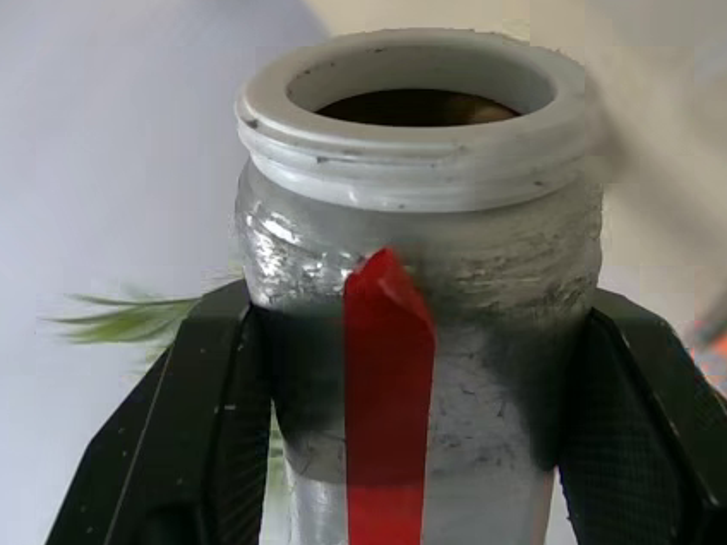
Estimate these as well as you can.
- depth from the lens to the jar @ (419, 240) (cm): 6.8
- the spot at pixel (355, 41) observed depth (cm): 8.4
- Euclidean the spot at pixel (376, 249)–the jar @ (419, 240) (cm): 0.4
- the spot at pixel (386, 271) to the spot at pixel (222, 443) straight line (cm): 2.3
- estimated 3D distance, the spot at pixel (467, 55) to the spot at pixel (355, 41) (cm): 1.4
